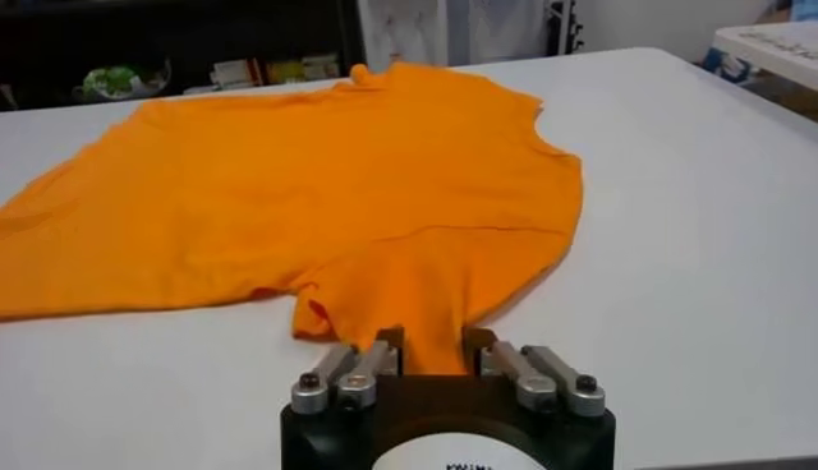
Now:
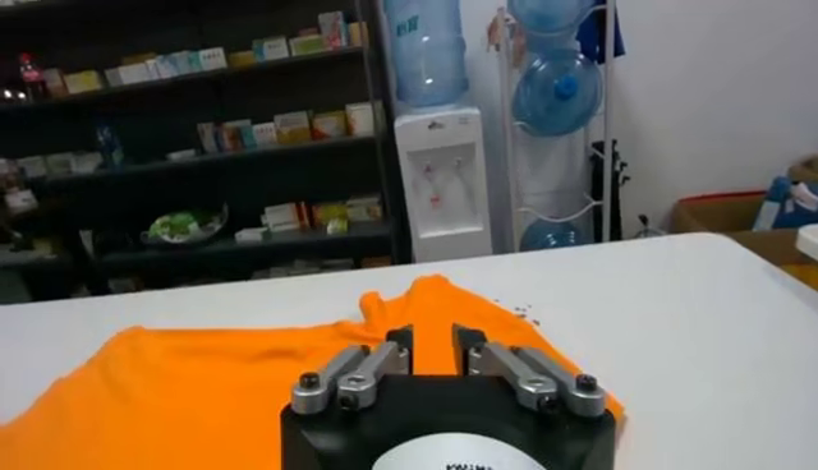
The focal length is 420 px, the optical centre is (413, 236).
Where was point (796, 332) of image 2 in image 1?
[695, 101]
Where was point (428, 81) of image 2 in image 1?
out of view
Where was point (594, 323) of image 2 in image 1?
[550, 103]
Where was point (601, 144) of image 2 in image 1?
[560, 5]
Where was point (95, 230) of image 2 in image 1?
[14, 85]
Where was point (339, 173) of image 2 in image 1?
[292, 27]
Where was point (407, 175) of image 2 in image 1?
[367, 27]
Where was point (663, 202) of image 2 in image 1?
hidden
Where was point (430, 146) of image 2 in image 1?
out of view
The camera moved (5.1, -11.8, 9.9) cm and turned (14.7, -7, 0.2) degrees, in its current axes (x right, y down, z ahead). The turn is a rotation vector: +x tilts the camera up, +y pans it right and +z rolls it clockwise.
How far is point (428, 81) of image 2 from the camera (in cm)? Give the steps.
Same point in image 1: out of view, so can't triangulate
Depth ≈ 146.7 cm
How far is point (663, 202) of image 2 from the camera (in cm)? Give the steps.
Same point in image 1: hidden, so can't triangulate
Depth ≈ 184.6 cm
